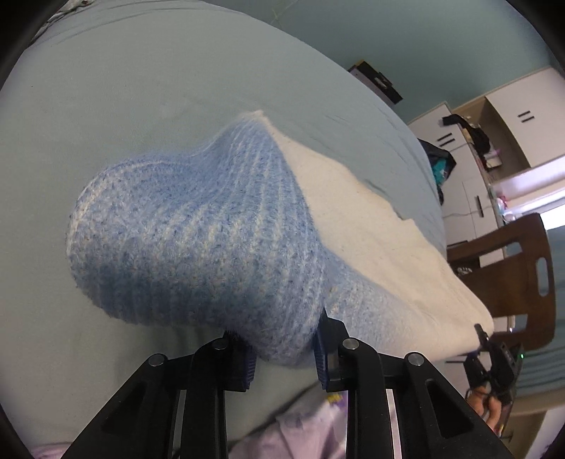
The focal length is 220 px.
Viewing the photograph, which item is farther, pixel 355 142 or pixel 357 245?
pixel 355 142

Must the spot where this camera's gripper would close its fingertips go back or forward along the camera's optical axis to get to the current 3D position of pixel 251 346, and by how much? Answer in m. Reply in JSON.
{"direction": "back", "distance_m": 0.045}

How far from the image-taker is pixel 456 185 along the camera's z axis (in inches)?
44.93

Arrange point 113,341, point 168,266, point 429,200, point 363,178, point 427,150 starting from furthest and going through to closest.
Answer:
point 427,150 > point 429,200 > point 363,178 > point 113,341 > point 168,266

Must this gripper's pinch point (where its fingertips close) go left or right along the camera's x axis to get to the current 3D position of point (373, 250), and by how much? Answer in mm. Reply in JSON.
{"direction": "right", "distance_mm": 123}

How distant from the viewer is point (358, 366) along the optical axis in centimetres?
6.4

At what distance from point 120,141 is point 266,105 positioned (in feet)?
0.770

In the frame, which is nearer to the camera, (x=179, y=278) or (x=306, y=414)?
(x=179, y=278)

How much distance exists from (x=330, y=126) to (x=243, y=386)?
43.0 centimetres

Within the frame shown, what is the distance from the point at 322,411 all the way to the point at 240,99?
46.5 cm

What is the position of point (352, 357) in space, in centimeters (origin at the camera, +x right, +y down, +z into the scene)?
(2.4, 4.3, 7.0)

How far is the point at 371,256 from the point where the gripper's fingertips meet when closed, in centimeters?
19.3

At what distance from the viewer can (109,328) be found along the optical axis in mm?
142

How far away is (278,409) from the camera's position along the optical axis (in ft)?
0.644

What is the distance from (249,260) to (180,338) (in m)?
0.159

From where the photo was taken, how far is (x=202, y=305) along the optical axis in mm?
76

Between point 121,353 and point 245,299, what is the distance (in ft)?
0.573

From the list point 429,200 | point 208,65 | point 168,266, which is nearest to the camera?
point 168,266

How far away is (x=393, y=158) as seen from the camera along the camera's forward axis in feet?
1.673

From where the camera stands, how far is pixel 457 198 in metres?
1.125

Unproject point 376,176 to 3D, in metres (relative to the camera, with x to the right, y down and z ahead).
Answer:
(0.196, -0.144, 0.426)

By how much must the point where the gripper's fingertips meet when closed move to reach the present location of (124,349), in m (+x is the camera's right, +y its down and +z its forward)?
(-0.153, 0.066, 0.014)

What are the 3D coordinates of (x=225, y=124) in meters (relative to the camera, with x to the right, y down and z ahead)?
(-0.083, -0.163, 0.260)

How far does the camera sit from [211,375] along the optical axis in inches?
2.33

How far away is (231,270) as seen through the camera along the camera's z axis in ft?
0.253

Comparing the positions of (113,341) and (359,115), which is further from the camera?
(359,115)
